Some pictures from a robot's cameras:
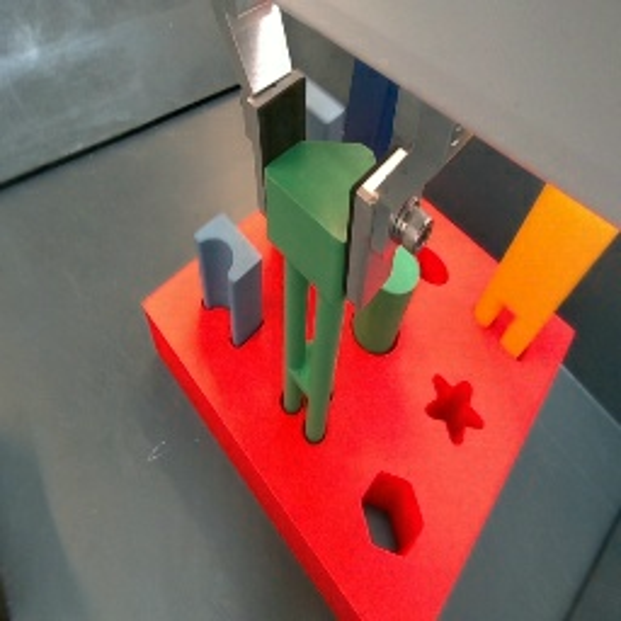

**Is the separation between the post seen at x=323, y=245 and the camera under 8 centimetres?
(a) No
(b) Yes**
a

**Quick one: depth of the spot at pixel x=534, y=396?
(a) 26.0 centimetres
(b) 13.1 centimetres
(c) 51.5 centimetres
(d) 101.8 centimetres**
a

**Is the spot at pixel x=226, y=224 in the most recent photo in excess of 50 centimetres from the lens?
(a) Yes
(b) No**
b

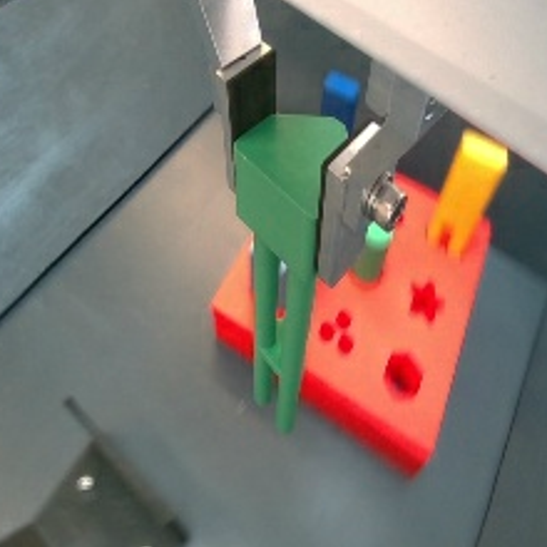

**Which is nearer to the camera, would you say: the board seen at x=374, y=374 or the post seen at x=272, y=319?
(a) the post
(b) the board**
a

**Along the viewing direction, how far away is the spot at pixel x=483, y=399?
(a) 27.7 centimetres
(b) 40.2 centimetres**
b

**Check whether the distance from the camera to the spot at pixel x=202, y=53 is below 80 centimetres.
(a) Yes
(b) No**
a

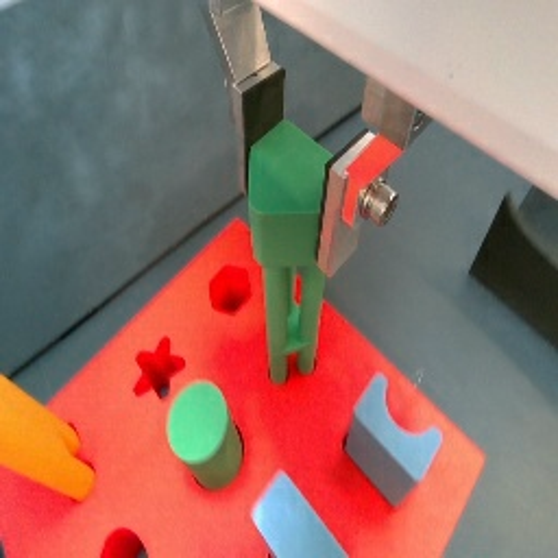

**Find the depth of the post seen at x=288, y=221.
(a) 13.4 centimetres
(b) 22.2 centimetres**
a

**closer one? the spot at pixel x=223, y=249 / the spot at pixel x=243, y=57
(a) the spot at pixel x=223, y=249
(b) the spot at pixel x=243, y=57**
b

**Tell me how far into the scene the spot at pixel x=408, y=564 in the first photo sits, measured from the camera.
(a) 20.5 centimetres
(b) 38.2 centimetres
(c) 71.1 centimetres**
a

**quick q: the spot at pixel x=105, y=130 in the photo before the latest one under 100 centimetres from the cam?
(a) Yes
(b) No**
a

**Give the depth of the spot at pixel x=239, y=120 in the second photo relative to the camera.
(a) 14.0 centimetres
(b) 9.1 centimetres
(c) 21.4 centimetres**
a

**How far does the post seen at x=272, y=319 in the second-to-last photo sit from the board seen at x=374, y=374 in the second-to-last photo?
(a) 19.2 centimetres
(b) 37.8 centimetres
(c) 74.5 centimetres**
a

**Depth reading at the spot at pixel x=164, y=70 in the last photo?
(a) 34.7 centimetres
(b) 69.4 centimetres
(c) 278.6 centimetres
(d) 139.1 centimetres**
a

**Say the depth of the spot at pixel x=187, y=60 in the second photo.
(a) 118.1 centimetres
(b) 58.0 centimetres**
b

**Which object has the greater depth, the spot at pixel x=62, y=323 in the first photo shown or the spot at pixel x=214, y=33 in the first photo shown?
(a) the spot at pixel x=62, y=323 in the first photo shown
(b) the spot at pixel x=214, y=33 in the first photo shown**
b

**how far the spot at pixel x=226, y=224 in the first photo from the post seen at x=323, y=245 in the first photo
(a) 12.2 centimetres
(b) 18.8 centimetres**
a

